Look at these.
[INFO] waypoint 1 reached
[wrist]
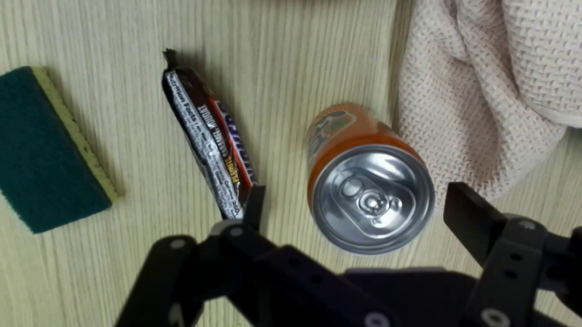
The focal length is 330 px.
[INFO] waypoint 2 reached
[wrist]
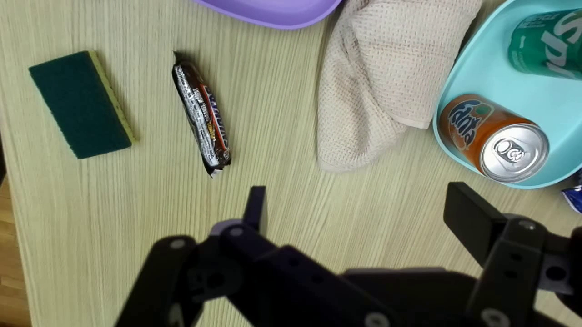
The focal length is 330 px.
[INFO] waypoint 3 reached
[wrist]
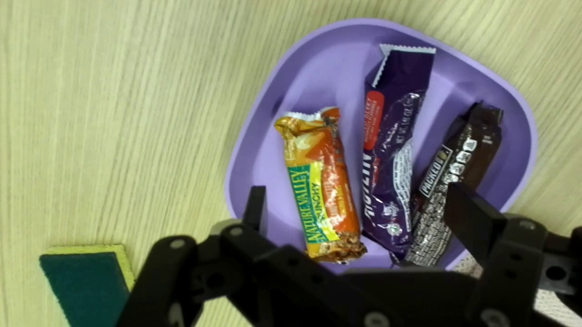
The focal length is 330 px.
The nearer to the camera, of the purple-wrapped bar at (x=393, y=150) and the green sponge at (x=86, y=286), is the purple-wrapped bar.
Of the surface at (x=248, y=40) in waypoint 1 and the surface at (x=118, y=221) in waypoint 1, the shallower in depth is the surface at (x=248, y=40) in waypoint 1.
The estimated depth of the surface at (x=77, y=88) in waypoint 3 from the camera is 24.3 cm.
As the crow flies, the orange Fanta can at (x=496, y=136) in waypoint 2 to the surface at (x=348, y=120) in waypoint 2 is 14.0 cm.
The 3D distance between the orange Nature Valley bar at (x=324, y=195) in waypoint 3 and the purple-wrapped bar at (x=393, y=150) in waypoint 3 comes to 5.6 cm.
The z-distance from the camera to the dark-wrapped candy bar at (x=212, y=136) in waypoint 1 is 22.2 cm.
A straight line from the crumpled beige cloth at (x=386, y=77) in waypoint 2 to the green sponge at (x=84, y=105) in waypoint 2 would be 31.8 cm long.
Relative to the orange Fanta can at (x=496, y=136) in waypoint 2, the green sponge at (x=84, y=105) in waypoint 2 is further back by 9.1 cm.
